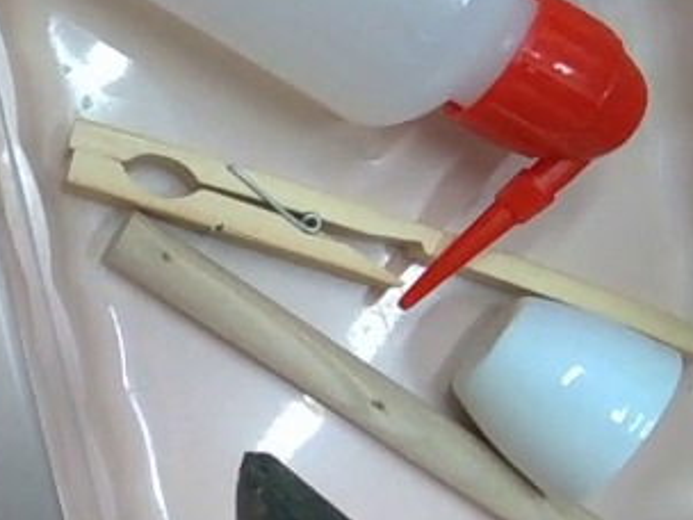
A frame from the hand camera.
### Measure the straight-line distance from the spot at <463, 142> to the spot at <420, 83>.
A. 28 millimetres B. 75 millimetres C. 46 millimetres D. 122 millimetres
C.

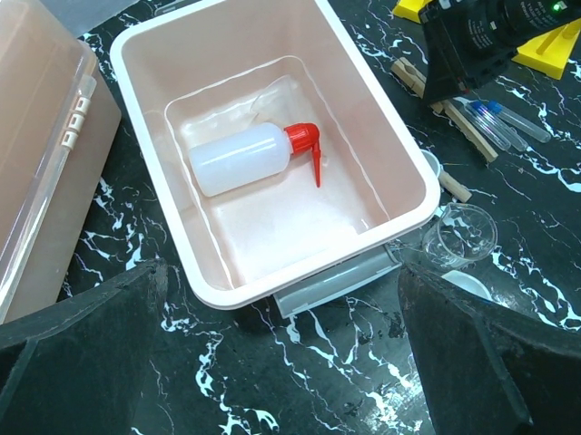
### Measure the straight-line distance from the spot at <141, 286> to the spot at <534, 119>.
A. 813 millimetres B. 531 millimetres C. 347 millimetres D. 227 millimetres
B.

